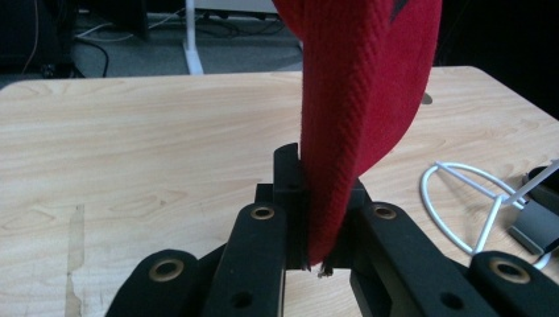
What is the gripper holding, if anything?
The gripper is holding a piece of red fabric.
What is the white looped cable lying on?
The white looped cable is lying on the light wooden table.
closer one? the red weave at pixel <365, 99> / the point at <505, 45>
the red weave at pixel <365, 99>
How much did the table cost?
I can't tell from the photo how much the table cost.
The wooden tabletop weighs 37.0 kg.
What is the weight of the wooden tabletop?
37.0 kg
